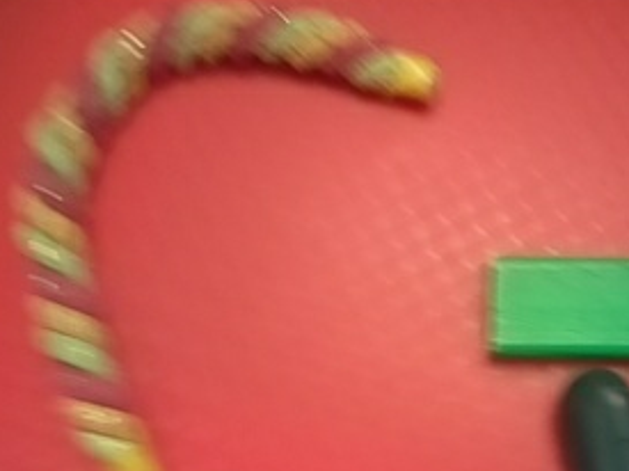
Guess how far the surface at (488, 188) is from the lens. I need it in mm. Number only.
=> 236
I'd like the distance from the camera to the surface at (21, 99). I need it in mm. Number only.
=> 266
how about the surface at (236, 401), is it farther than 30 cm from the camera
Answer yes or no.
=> No
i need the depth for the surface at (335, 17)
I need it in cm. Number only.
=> 25.9
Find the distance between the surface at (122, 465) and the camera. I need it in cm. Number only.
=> 22.2
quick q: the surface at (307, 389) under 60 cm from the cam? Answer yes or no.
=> Yes
